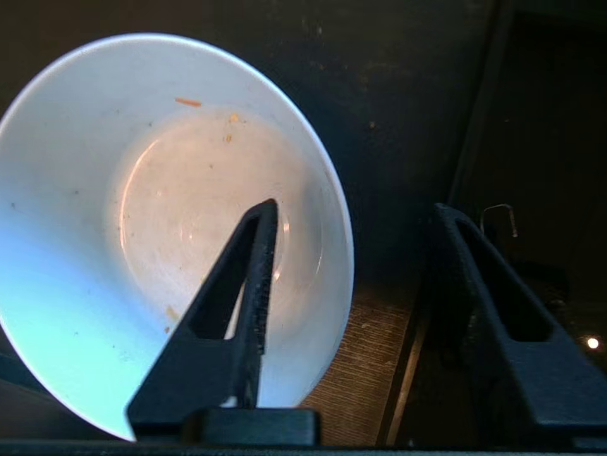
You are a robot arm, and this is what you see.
Ranking point (149, 202) and point (369, 348) by depth, the farther comes out as point (369, 348).
From point (493, 128) to point (55, 26) it is 189 millimetres.
The actual distance between point (149, 202) and point (331, 107) is close to 77 millimetres.
